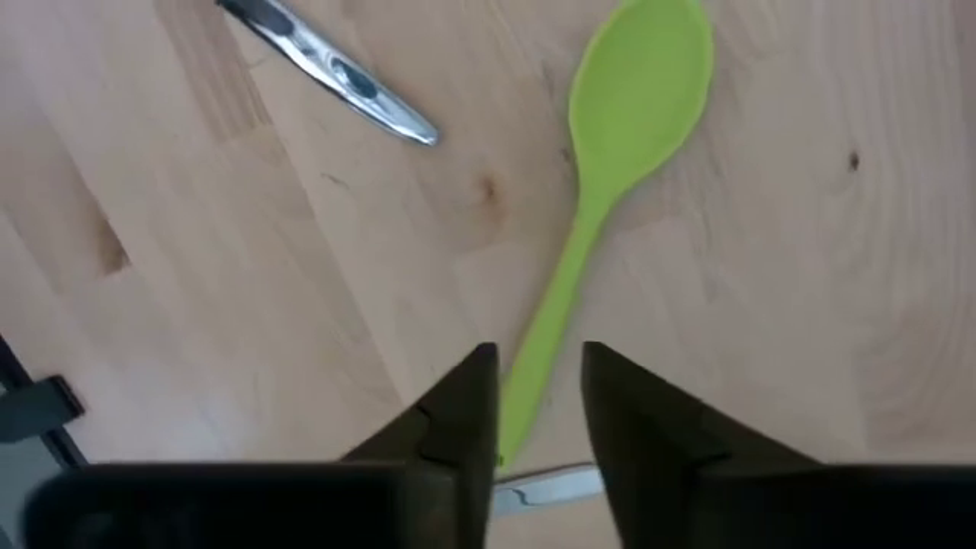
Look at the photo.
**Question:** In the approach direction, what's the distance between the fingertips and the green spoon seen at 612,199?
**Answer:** 8.5 centimeters

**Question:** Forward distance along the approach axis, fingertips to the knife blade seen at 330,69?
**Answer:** 10.7 centimeters

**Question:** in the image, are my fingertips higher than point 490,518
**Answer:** Yes

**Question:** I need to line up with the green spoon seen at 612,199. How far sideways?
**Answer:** Right by 3.4 centimeters

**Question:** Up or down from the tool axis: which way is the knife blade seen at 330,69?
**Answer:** Up

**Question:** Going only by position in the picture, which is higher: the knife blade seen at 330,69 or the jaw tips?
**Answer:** The knife blade seen at 330,69

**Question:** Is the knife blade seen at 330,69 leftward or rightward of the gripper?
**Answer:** Left

